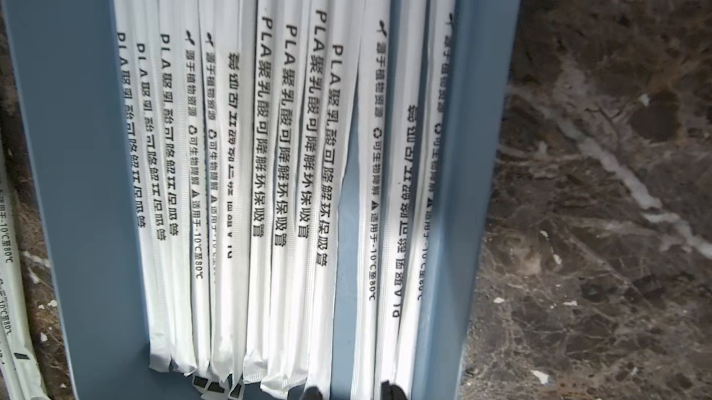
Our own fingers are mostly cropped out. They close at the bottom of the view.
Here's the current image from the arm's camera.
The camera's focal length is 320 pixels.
alignment move for the smooth blue storage box at (59, 169) in millimetres? -> 129 mm to the left, 41 mm up.
Would a 130 mm advance of the TCP along its approach vector fall short of the smooth blue storage box at (59, 169)? Return a boolean. -> False
